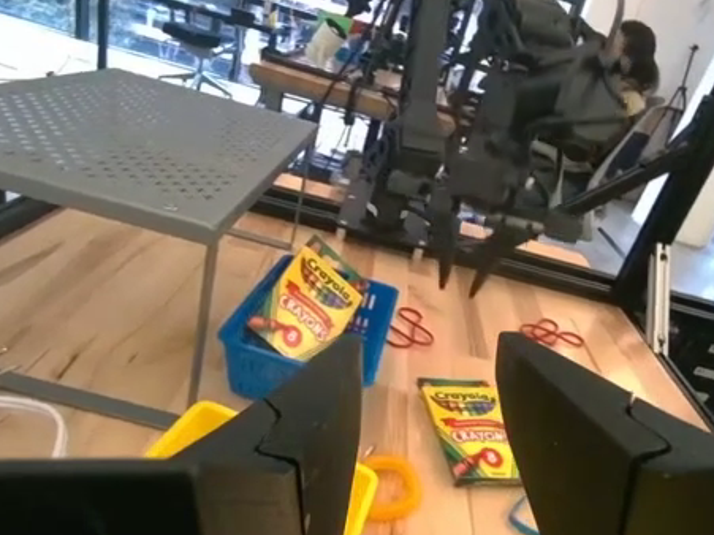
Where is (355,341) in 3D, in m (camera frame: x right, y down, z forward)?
(0.000, 0.014, 0.100)

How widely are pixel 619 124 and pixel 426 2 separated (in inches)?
12.62

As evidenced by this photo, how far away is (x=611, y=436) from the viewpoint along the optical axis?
0.062m

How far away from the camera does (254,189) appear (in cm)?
35.7

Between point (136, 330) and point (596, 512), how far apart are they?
1.413 feet

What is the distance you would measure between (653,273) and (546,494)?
0.695 meters

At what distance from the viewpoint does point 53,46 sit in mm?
3848

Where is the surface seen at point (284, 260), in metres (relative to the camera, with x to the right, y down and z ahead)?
(-0.067, -0.007, 0.484)

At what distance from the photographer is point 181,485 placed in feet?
0.116

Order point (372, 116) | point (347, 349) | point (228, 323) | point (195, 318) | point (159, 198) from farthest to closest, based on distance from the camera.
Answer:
point (372, 116) > point (195, 318) > point (228, 323) > point (159, 198) > point (347, 349)

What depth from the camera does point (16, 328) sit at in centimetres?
40.6

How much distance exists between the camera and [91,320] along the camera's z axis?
43.5cm

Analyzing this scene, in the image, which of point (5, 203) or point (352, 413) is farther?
point (5, 203)

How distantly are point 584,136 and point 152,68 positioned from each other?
3931 mm

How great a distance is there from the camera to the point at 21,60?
3.526 m

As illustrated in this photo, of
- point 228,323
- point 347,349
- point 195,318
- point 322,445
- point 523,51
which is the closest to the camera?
point 322,445

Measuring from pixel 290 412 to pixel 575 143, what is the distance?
405 millimetres

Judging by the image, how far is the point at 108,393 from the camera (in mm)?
371

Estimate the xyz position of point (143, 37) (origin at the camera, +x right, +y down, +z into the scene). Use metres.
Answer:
(-1.492, -1.615, 3.664)

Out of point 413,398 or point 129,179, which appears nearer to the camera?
point 129,179

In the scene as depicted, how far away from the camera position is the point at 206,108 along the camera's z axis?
519 mm

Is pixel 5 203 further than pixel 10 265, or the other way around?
pixel 5 203
